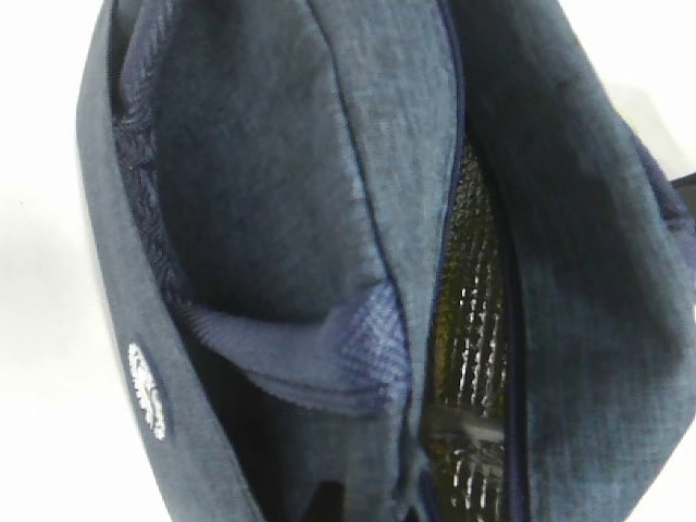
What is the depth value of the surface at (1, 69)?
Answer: 20.8 centimeters
